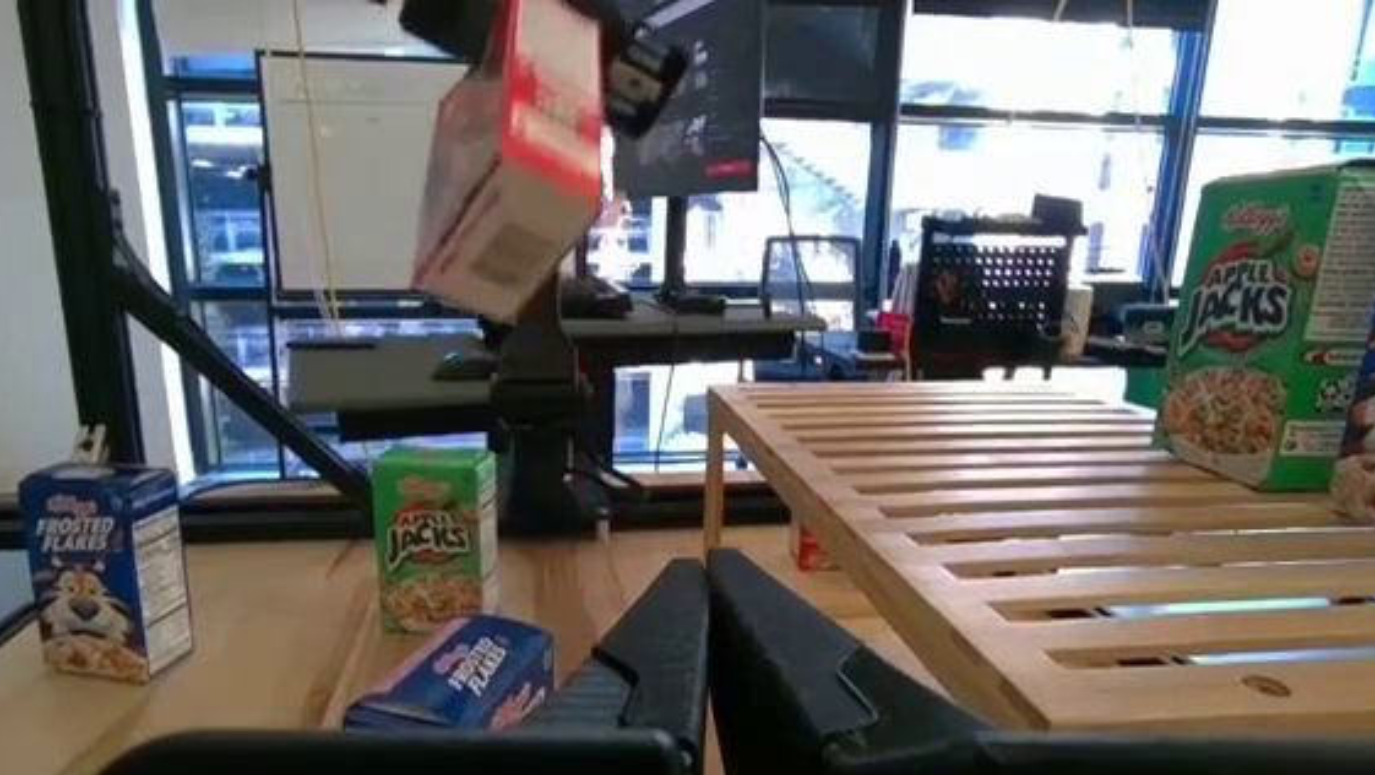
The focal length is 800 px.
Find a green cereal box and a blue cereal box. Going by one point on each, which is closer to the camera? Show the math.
Green cereal box: pixel (1292, 234), depth ≈ 29.6 cm
Blue cereal box: pixel (99, 511), depth ≈ 45.7 cm
Compare the depths: 29.6 < 45.7
Closer to the camera: green cereal box
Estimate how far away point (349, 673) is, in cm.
49.6
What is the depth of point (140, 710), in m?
0.452
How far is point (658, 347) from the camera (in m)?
1.162
